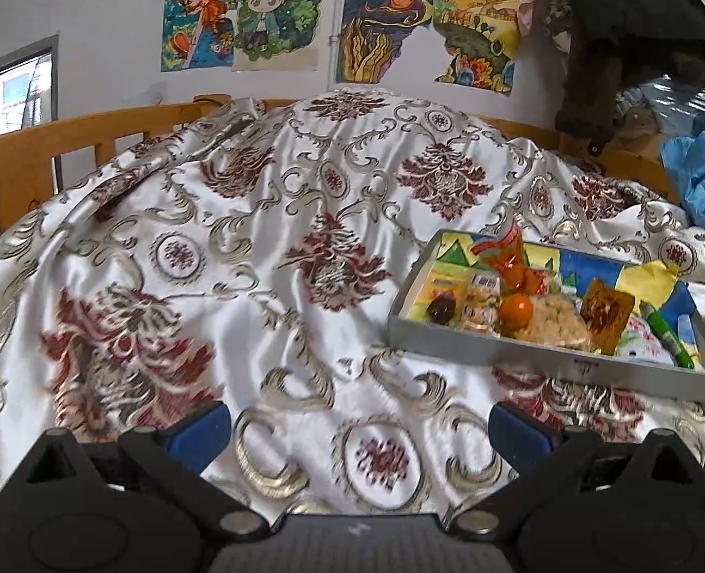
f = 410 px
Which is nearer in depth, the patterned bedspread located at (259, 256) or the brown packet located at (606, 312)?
The brown packet
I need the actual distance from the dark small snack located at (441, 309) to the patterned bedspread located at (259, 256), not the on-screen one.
Roughly 219 mm
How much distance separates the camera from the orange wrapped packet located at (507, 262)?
Roughly 434 mm
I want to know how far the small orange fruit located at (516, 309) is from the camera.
Roughly 355 mm
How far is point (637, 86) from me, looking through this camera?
Roughly 658 mm
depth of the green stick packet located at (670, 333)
Roughly 319 mm
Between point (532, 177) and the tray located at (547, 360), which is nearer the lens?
The tray located at (547, 360)
